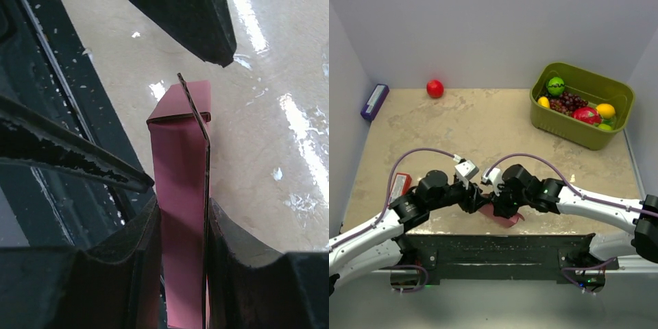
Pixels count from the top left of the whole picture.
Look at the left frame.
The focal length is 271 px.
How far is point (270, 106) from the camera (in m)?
0.222
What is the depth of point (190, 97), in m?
0.124
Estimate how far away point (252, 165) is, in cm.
23.2
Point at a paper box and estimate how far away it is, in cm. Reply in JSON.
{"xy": [181, 151], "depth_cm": 10.6}
